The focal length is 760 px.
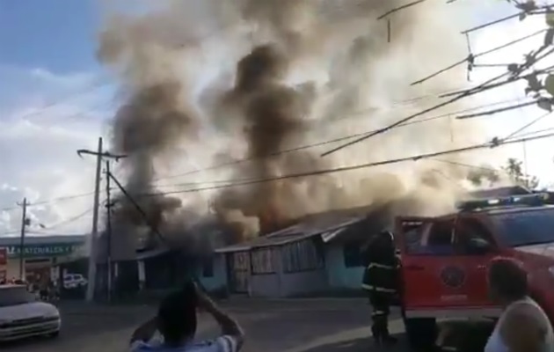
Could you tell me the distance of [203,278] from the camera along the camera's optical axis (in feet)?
128

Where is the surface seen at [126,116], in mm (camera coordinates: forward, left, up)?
(37375, 7429, 2924)

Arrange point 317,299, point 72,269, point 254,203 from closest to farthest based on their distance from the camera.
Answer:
point 317,299
point 254,203
point 72,269

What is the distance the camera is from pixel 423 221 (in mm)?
10469

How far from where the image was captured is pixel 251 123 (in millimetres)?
33500

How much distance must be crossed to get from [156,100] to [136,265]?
40.0ft

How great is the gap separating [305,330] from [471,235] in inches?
209

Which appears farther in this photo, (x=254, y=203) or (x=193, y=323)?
(x=254, y=203)

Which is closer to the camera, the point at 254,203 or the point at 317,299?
the point at 317,299

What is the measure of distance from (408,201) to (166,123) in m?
12.3

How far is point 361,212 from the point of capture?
3219 cm

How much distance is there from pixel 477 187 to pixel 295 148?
387 inches

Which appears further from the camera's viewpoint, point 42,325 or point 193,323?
point 42,325

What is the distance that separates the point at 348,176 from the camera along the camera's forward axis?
3500cm

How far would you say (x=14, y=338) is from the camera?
54.1 ft

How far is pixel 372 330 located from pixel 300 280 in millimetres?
19623

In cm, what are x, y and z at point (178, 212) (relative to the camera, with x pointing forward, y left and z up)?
(3981, 519, -192)

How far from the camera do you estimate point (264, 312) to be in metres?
20.3

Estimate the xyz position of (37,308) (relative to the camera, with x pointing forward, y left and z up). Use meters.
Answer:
(17.30, 5.46, -3.02)

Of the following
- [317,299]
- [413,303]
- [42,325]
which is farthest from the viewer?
[317,299]

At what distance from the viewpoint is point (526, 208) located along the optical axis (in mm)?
10344

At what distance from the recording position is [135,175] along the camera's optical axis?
39188 mm

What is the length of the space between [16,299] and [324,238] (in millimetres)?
14602
